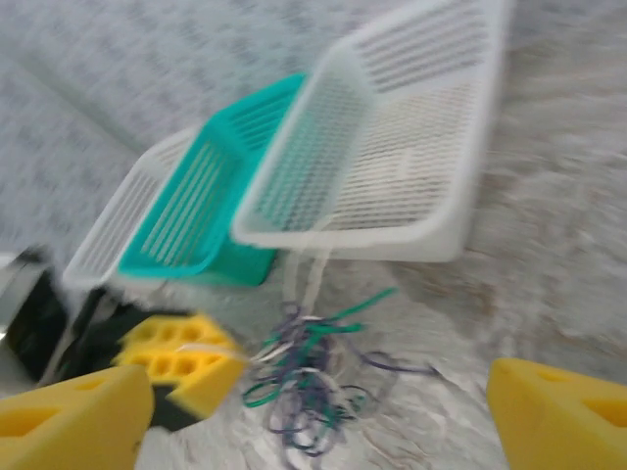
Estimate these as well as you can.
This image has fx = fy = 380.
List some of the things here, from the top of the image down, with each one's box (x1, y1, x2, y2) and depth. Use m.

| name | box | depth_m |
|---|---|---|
| white plastic basket | [232, 0, 512, 261] | 0.519 |
| teal plastic basket | [119, 74, 304, 285] | 0.662 |
| white plastic basket | [63, 127, 199, 290] | 0.786 |

